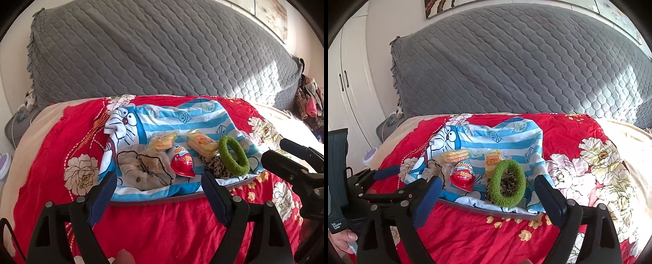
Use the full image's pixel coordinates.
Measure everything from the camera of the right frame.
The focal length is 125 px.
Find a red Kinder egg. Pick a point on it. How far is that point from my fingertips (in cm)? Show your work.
Where the fingertips would meet: pixel (490, 176), depth ≈ 12.9 cm
Red Kinder egg: pixel (462, 174), depth ≈ 24.3 cm
Ahead = object depth − fingertip depth = 24.3 − 12.9 = 11.4 cm
Right of the fingertips ≈ -5.5 cm
Down from the fingertips ≈ 3.0 cm
Straight-line distance = √(ahead² + right² + down²) = √(11.4² + (-5.5)² + 3.0²) = 13.0 cm
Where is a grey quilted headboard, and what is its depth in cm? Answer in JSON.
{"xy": [520, 60], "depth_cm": 43.1}
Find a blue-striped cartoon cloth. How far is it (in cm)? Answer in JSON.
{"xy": [510, 134], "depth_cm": 32.4}
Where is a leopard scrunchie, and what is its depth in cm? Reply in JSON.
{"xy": [509, 183], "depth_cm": 22.8}
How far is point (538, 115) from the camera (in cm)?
43.3
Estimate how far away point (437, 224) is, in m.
0.200
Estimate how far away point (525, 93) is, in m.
0.498
